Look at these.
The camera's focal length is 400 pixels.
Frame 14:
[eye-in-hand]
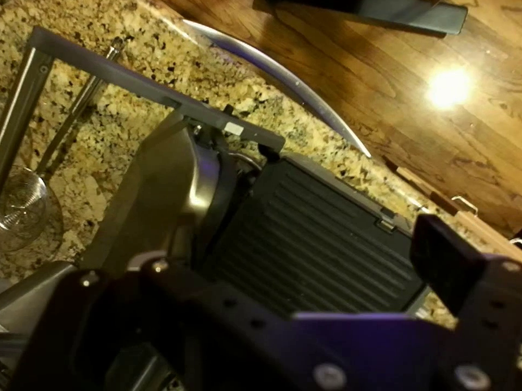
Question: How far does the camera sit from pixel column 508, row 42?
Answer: approximately 4.2 feet

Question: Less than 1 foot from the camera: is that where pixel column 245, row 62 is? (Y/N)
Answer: N

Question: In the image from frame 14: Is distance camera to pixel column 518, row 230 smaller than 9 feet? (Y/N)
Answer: Y

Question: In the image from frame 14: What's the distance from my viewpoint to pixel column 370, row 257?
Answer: approximately 1.6 feet

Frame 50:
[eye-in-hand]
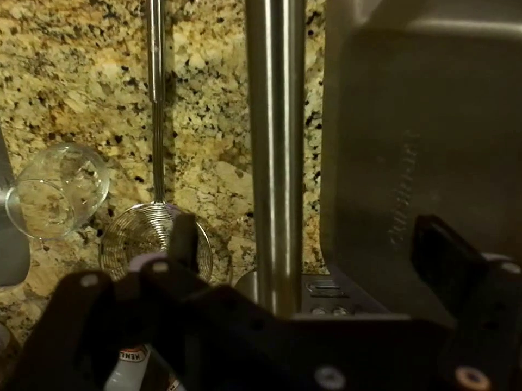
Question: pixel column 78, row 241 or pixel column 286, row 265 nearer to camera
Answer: pixel column 286, row 265

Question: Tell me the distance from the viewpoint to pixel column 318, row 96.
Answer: approximately 1.4 feet

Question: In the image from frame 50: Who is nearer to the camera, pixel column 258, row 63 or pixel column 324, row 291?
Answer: pixel column 258, row 63

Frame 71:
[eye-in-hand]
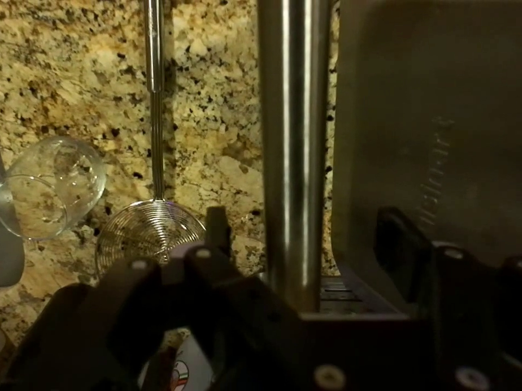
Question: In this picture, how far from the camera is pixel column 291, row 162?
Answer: approximately 0.4 feet

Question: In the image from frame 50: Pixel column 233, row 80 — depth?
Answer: approximately 1.4 feet

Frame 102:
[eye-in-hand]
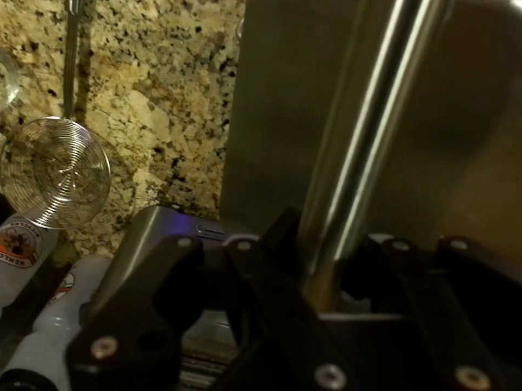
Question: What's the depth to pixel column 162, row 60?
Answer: approximately 1.5 feet

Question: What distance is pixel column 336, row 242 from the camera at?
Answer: approximately 0.4 feet

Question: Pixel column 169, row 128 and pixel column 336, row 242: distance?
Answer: approximately 1.3 feet

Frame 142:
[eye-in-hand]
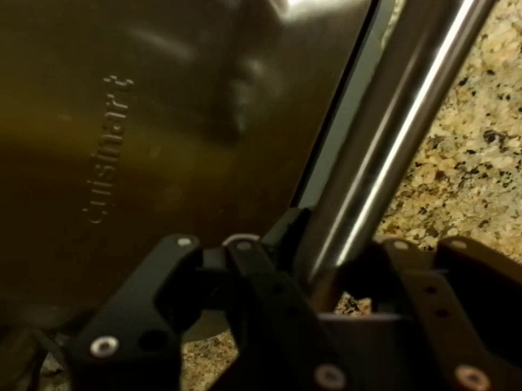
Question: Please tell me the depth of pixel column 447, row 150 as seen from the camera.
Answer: approximately 1.3 feet

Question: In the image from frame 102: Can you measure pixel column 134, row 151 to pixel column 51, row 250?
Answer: approximately 0.7 feet

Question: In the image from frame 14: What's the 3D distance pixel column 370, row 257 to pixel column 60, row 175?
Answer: approximately 1.6 feet

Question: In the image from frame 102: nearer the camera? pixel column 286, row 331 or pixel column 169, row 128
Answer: pixel column 286, row 331

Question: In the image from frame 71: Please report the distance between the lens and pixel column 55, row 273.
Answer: approximately 1.7 feet

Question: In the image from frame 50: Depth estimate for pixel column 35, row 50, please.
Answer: approximately 1.3 feet

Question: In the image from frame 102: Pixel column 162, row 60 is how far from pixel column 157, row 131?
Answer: approximately 0.3 feet

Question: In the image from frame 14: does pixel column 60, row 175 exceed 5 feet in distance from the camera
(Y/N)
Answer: N

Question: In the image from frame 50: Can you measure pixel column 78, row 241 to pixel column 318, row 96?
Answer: approximately 1.2 feet

